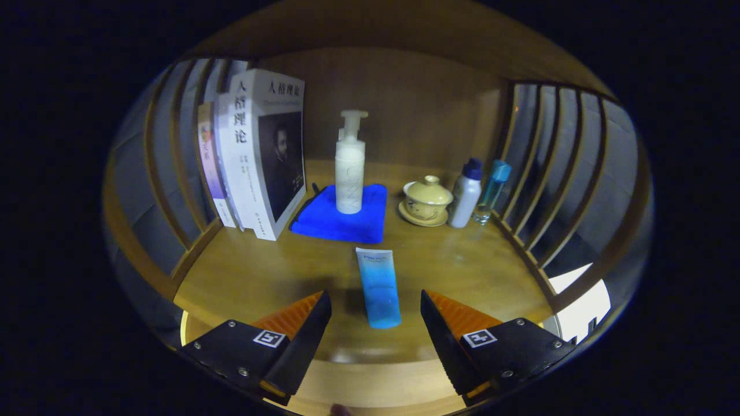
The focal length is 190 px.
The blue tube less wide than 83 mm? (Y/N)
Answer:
Y
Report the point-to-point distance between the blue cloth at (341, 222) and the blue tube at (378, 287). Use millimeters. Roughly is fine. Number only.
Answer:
134
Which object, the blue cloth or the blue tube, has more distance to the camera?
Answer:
blue cloth
